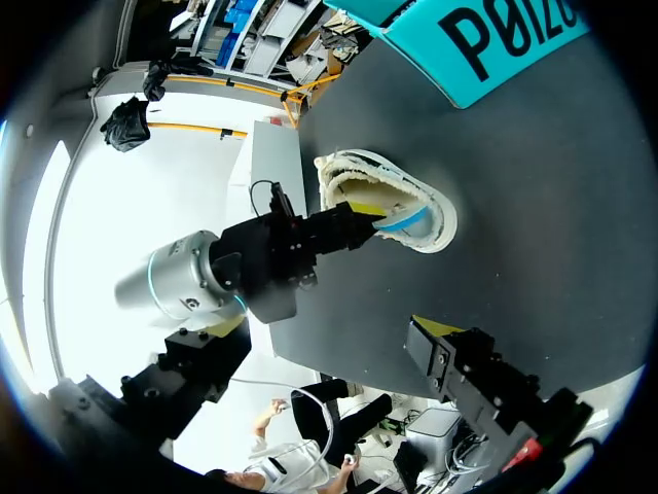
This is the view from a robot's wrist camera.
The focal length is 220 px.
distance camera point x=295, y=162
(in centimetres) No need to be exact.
54
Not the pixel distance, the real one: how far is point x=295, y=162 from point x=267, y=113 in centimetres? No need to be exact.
195
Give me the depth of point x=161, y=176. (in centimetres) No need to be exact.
132
